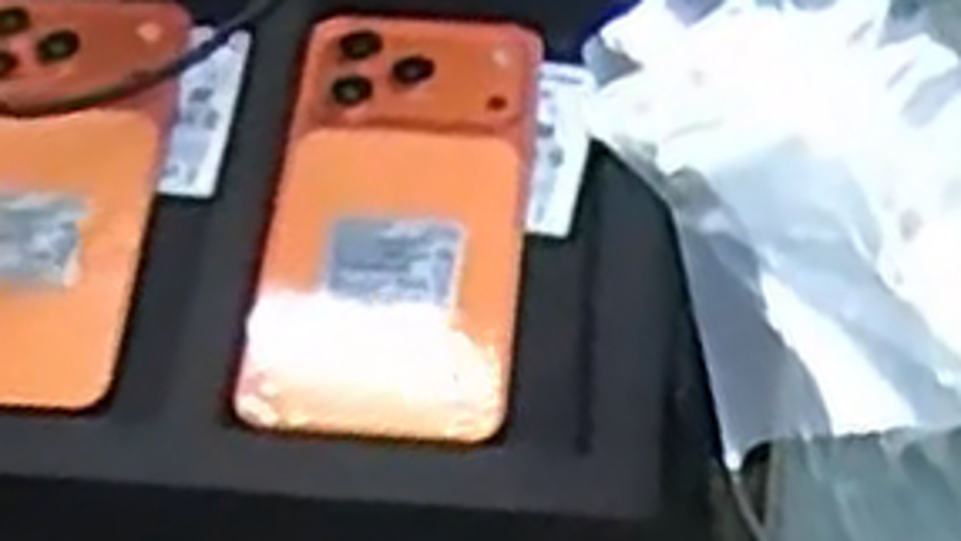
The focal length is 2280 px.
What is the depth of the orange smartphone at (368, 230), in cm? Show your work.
Opposite edges: (410, 17), (365, 438)
Actual span across the line of sight ≈ 12.9 cm
Span in the image = √((410 − 365)² + (438 − 17)²) = 423 px
Distance from the camera = focal length × actual span / span in the image = 2280 × 12.9 / 423 = 69.5 cm
